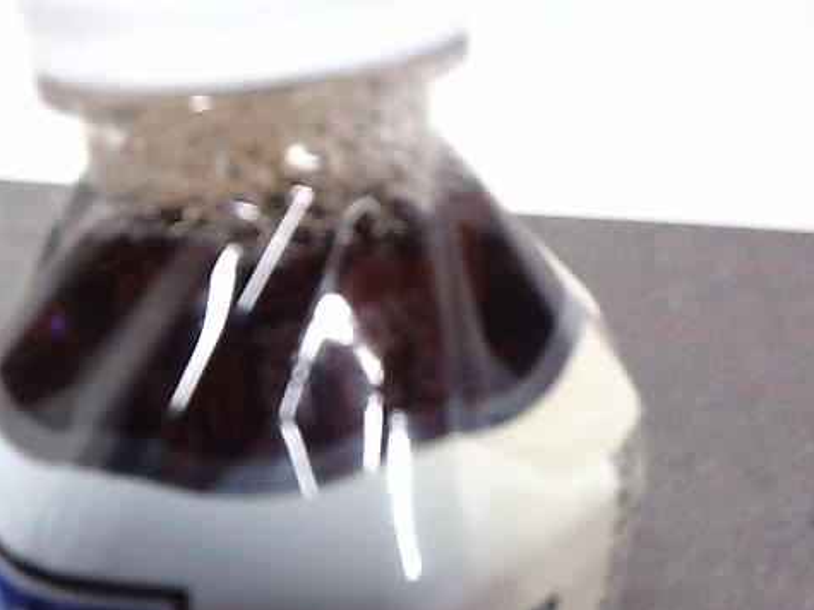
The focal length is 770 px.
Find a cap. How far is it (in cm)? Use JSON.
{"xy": [192, 47], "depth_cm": 36.5}
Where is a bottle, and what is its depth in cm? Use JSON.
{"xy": [292, 453], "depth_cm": 15.8}
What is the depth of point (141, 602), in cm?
15.9
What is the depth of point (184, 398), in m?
0.163
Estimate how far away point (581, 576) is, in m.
0.202
